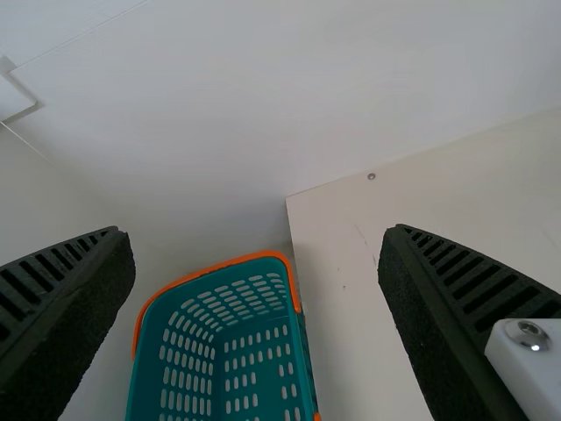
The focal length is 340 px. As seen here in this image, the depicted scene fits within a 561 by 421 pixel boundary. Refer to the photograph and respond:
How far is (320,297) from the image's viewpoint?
20.56 inches

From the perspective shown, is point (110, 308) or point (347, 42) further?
point (347, 42)

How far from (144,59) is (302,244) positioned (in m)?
0.372

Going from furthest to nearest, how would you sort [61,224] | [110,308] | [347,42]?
[61,224] > [347,42] > [110,308]

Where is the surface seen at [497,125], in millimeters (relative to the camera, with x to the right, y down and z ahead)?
(381, -139, 594)

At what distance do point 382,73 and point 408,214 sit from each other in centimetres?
22.3

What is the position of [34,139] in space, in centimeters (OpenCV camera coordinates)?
(-39.2, -10.5, 54.0)

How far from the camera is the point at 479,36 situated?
1.569 feet

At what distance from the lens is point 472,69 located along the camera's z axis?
0.513 metres

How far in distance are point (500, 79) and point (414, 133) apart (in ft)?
0.483

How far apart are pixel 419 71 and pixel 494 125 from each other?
198 millimetres

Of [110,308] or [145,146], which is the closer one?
[110,308]

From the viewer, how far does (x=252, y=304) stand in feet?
2.111

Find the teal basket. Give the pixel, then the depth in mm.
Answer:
[142, 387], 477 mm

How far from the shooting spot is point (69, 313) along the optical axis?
7.9 cm

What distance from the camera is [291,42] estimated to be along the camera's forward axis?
462 millimetres

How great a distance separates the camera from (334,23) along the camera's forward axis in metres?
0.449

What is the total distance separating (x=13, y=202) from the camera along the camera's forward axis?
0.502m
